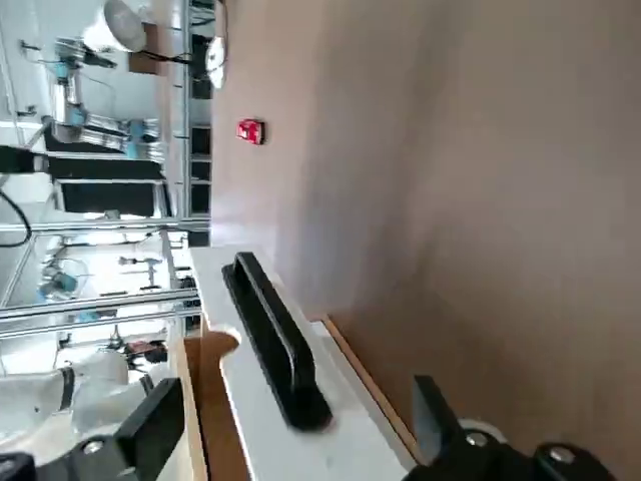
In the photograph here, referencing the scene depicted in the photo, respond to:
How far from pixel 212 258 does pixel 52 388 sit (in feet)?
2.31

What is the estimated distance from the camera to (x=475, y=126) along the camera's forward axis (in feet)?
0.97

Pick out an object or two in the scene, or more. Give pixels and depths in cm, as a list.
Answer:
- black handle [276,342]: 27.6 cm

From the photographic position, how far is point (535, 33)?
247 mm

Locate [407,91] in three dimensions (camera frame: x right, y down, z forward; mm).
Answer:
(81, -144, 368)

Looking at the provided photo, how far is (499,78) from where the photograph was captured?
0.897 feet

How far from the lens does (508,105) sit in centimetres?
26.8

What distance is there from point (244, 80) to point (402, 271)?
0.71 m

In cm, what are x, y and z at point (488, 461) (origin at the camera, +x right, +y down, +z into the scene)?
(3.8, 5.0, 8.7)

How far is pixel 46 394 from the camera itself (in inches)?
32.17

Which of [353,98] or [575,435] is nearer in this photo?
[575,435]

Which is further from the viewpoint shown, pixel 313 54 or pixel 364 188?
pixel 313 54

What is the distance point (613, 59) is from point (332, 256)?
377 mm

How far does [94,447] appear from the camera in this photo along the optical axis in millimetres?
95

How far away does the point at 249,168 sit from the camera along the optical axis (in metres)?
0.92

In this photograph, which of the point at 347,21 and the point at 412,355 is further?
the point at 347,21

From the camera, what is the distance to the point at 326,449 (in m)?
0.22

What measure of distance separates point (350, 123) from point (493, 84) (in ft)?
0.70
